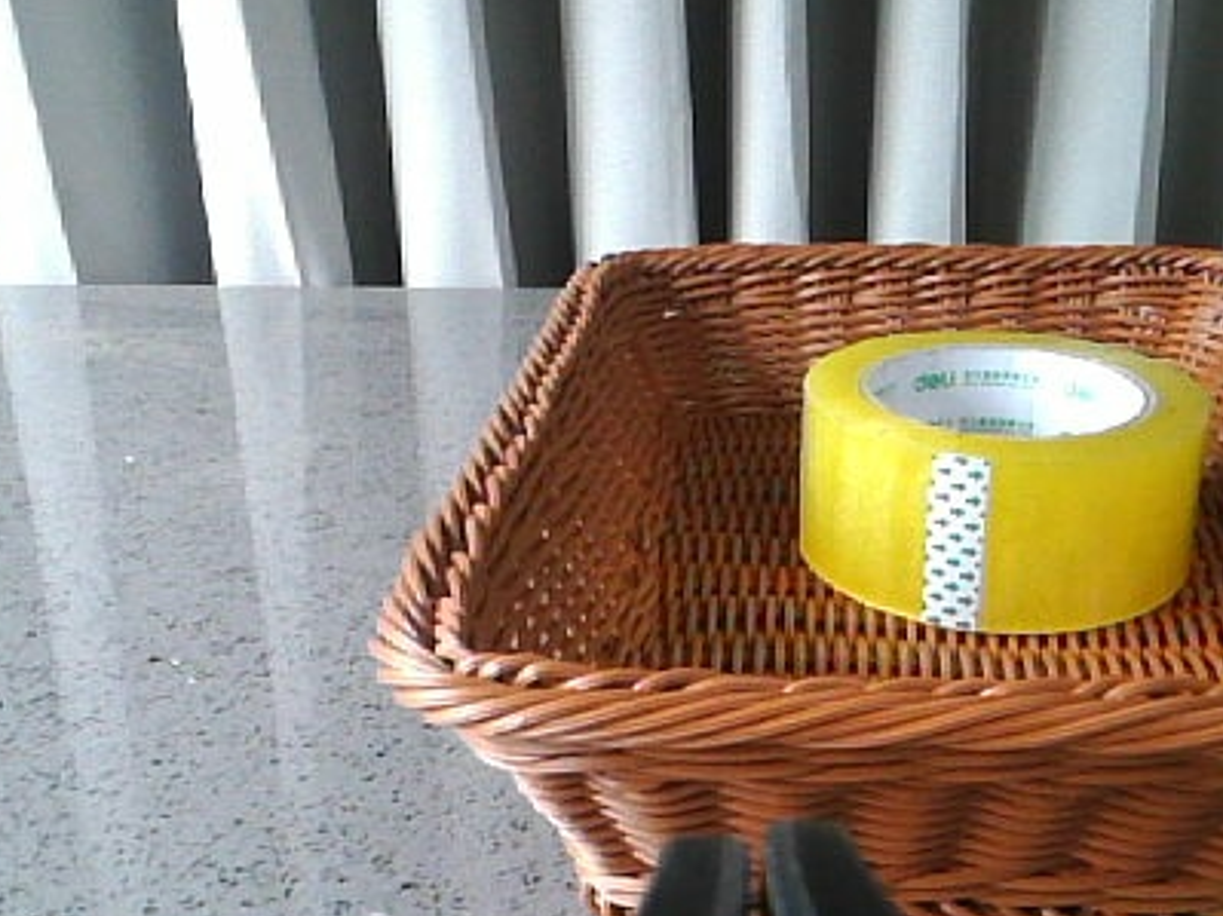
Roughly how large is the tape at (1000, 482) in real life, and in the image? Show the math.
True size ≈ 10.7 cm
Opposite edges: (800, 472), (1195, 490)
Apparent size = √((1195 - 800)² + (490 - 472)²) = 395 px
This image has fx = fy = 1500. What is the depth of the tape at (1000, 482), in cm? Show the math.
Depth = focal length · true size / apparent size = 1500 · 10.7 / 395 = 40.6 cm
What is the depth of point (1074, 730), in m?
0.248
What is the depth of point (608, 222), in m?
0.762
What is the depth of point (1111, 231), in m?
0.756
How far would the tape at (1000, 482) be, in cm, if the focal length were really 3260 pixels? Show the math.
Depth = focal length · true size / apparent size = 3260 · 10.7 / 395 = 88.3 cm
